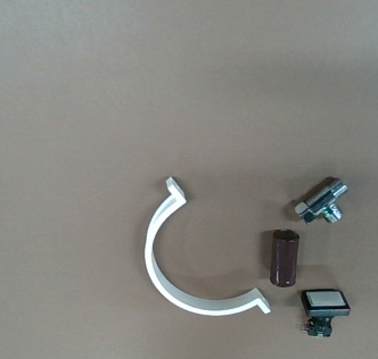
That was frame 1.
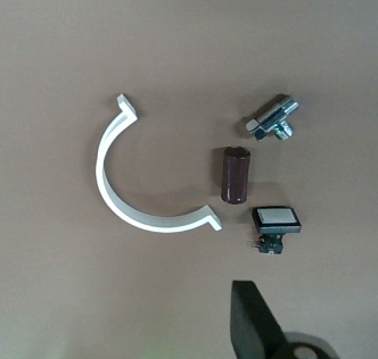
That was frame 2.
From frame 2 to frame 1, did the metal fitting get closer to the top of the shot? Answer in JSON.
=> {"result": "no"}
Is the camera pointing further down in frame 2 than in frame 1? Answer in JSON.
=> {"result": "yes"}
